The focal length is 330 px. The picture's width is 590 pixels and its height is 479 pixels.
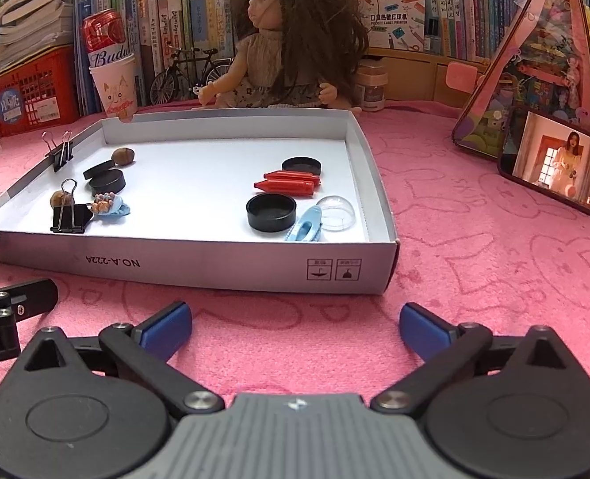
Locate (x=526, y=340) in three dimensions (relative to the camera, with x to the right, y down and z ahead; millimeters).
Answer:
(64, 29, 72)

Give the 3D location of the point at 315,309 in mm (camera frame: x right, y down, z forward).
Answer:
(10, 36, 166)

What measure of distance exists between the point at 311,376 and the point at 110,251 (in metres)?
0.122

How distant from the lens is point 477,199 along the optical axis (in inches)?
9.82

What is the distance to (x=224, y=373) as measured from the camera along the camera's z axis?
0.136m

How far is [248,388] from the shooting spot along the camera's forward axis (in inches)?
5.16

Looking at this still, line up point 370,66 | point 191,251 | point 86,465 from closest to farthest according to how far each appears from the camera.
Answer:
1. point 86,465
2. point 191,251
3. point 370,66

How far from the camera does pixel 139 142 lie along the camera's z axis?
1.134 feet

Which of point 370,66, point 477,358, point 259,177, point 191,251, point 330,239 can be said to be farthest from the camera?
point 370,66

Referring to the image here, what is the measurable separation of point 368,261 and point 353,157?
0.528ft

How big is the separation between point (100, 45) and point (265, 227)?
0.415 meters

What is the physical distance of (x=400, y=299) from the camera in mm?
170

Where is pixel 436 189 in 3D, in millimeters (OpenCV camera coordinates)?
(122, -42, 264)

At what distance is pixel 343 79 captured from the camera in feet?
1.223

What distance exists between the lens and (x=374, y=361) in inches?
5.56

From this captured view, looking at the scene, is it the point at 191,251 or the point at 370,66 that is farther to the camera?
the point at 370,66

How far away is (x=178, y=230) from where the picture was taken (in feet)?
0.705

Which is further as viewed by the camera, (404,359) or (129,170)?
(129,170)

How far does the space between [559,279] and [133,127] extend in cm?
44.1

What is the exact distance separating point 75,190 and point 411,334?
0.298 m

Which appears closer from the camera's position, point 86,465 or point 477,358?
point 86,465

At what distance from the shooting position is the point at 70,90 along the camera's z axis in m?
0.454

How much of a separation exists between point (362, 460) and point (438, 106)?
1.686 ft
